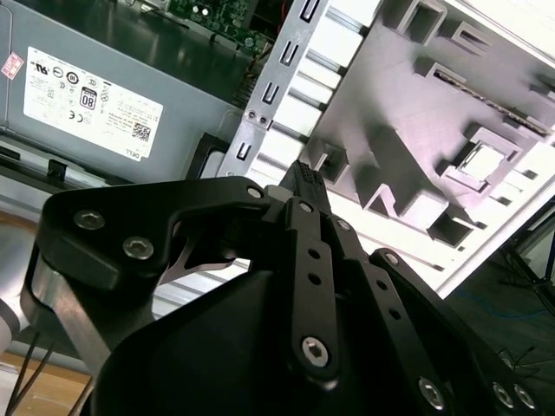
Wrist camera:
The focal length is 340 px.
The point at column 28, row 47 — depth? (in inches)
7.4

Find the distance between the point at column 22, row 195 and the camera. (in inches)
16.9

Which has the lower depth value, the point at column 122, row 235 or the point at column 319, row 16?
point at column 122, row 235

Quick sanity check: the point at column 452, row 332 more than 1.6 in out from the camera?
yes

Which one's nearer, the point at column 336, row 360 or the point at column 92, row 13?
point at column 336, row 360

